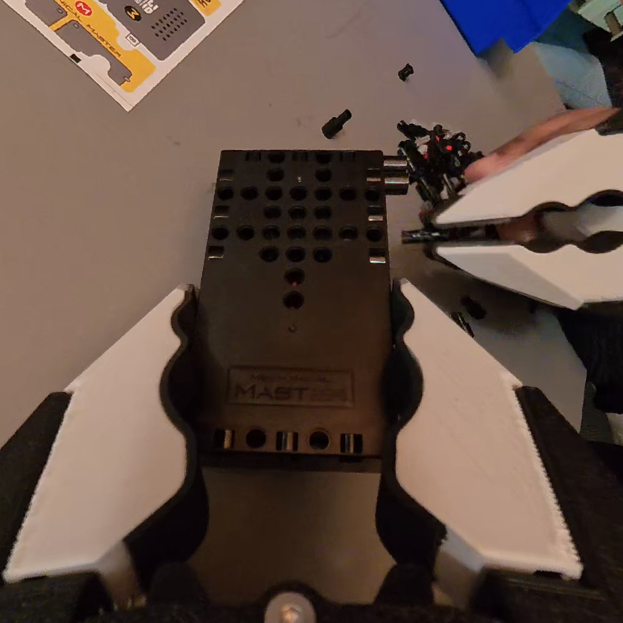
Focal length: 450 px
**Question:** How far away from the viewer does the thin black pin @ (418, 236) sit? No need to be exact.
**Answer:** 0.16 m

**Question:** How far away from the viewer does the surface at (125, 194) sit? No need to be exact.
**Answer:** 0.15 m

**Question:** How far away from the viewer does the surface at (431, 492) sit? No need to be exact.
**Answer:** 0.07 m

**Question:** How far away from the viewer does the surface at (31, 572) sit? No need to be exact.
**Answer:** 0.06 m

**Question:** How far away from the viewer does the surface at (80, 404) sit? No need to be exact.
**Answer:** 0.08 m

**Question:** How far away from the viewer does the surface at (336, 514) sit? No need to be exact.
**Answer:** 0.17 m

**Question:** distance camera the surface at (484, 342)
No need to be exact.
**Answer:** 0.28 m

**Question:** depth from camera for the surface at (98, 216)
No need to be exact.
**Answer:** 0.14 m

